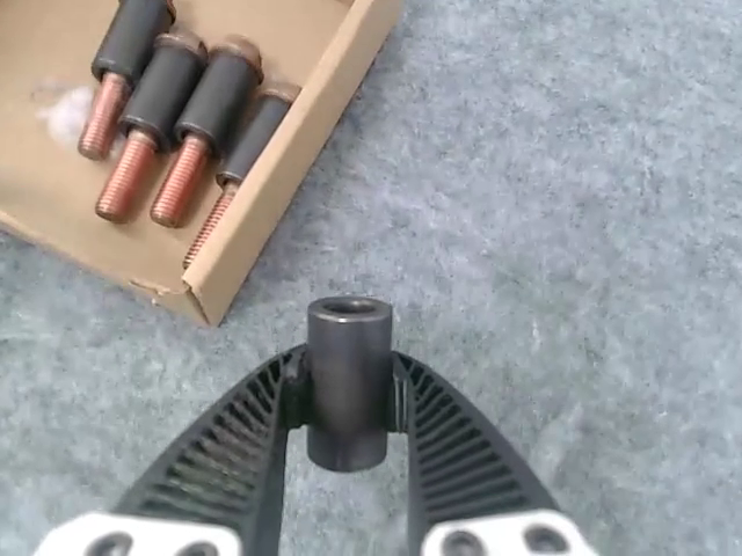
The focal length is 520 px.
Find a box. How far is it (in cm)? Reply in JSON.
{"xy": [55, 49], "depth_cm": 21.1}
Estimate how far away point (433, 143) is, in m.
0.21
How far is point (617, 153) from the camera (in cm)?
21.8
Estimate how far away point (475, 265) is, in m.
0.18
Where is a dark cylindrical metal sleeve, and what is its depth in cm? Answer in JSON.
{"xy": [349, 335], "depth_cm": 11.5}
